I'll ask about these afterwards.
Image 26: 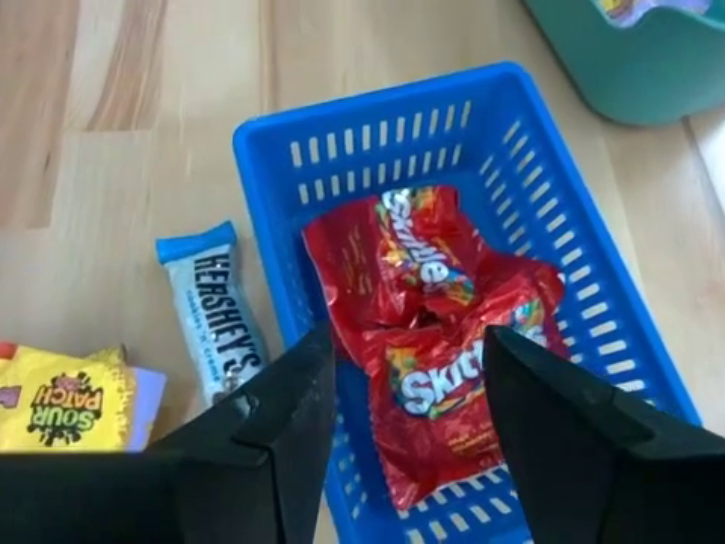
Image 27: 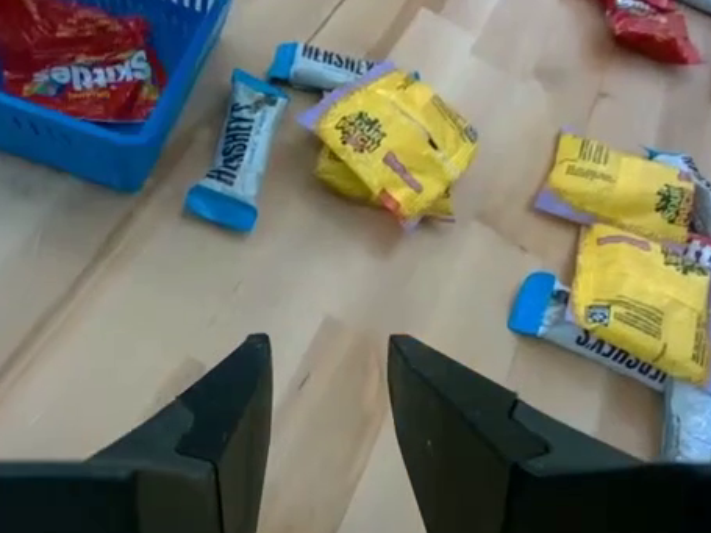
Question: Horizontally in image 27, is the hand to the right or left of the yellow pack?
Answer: left

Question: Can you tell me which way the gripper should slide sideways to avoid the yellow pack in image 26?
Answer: right

